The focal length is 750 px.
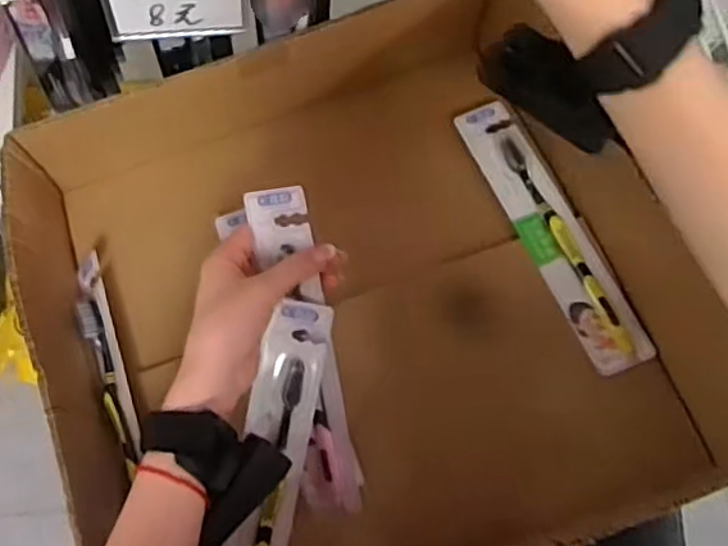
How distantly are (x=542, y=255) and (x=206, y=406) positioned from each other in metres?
0.295

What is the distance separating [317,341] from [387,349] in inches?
4.05

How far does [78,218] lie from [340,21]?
27.7cm

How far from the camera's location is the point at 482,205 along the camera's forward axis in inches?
24.39

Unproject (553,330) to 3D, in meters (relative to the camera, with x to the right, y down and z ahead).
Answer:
(0.137, 0.041, 0.586)

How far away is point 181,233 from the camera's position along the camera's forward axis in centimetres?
64.9

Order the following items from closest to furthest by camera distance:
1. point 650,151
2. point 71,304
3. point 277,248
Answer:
point 650,151, point 277,248, point 71,304

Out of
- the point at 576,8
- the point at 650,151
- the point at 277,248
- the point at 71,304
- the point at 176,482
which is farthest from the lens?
the point at 71,304

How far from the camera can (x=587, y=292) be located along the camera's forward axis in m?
0.588

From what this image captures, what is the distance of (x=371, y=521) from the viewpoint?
55.1 cm

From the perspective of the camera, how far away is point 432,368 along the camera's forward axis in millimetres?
587

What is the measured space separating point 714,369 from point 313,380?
28.6cm

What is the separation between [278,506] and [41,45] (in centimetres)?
38.2

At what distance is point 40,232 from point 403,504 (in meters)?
0.335

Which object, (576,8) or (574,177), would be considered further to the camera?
(574,177)

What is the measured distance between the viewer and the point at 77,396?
520mm

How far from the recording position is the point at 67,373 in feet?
1.696

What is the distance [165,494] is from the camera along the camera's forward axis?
413 millimetres

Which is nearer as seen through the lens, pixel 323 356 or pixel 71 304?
pixel 323 356

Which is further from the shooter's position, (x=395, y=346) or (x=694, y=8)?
(x=395, y=346)

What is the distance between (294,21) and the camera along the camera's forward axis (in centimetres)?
55.7

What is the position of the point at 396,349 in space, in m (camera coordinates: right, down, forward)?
(0.023, 0.058, 0.593)

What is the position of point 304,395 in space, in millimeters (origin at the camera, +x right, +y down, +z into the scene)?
(-41, 82, 508)
